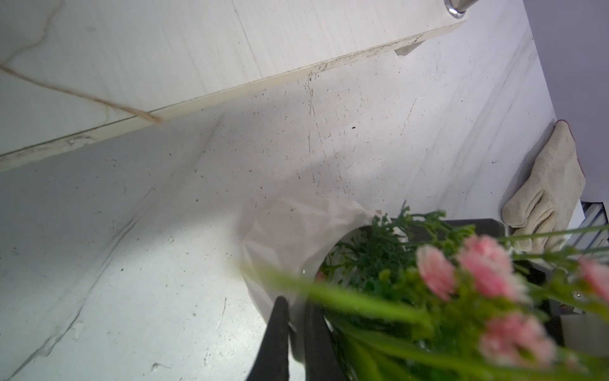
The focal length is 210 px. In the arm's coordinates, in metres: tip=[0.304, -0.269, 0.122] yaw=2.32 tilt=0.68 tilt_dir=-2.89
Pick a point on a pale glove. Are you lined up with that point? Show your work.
Pale glove: at (538, 210)
Where the gripper would land if lowered vertically: (299, 308)
Offset right in the picture ≈ 0.415 m
Offset up in the picture ≈ 0.042 m
Picture right, in the arm's axes = (cos(yaw), sin(yaw)) = (cos(2.32), sin(2.32)) = (-0.681, 0.732)
Picture up, in the arm's axes = (-sin(yaw), cos(yaw)) = (-0.732, -0.681)
Move = offset right · picture right + offset up · picture up = 0.415 · (-0.681, 0.732) + 0.042 · (-0.732, -0.681) = (-0.313, 0.275) m
New position = tip + move = (0.304, -0.269) + (-0.313, 0.275) = (-0.009, 0.006) m
Length of the move = √((-0.313)² + 0.275²) = 0.417 m
Lined up (within 0.02 m)? 0.417 ≥ 0.02, so no
